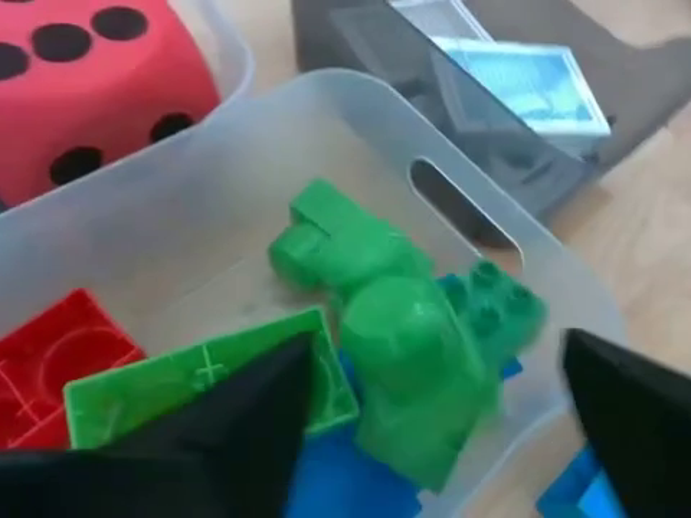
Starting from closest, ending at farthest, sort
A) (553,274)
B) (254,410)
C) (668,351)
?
(254,410) → (553,274) → (668,351)

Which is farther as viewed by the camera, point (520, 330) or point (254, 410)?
point (520, 330)

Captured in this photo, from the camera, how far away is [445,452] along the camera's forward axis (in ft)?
0.423

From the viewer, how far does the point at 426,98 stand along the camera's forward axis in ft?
0.691

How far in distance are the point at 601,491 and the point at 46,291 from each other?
0.215 m

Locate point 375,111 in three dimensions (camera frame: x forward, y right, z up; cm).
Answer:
(17.5, 1.2, 5.5)

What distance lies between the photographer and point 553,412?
135 millimetres

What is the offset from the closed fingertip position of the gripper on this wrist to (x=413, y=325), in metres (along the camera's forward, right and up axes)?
(0.008, -0.004, 0.003)

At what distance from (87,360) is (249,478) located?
0.118 metres

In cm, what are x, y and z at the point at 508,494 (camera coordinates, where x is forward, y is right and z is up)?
(18.6, 6.8, -9.8)

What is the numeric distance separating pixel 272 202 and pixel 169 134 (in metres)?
0.047

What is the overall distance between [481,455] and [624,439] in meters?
0.079

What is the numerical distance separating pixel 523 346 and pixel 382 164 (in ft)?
0.291

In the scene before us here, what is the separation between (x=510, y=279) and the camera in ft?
0.524

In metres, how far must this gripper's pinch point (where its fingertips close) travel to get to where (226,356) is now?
0.062

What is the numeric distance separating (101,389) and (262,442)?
0.076 m

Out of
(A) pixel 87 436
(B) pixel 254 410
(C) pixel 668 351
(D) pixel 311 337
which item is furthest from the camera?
(C) pixel 668 351

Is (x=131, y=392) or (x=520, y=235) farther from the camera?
(x=520, y=235)

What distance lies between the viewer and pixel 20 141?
14.8cm

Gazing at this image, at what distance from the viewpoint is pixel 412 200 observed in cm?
18.9

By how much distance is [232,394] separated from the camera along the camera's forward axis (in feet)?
0.246

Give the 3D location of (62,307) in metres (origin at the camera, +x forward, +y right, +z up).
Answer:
(0.159, -0.091, -0.016)

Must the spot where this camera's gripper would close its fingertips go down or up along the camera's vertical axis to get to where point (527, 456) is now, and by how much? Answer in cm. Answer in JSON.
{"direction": "down", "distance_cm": 6.6}

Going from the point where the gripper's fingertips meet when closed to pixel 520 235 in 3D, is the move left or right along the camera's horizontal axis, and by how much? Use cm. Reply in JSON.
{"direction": "right", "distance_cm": 3.8}

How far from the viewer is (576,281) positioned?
144mm

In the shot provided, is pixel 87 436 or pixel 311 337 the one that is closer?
pixel 311 337

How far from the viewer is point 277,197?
0.653ft
